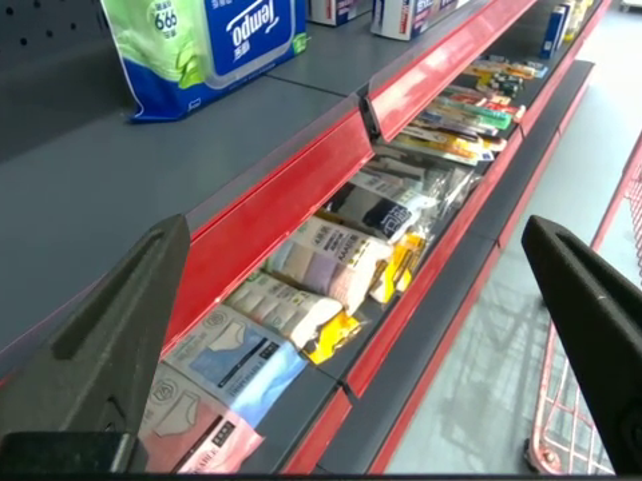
- i need the depth for the shelf located at (58, 229)
- 0.241 meters
- i need the depth for pixel (357, 222)
- 0.742 meters
- i need the depth for pixel (626, 402)
- 0.084 meters
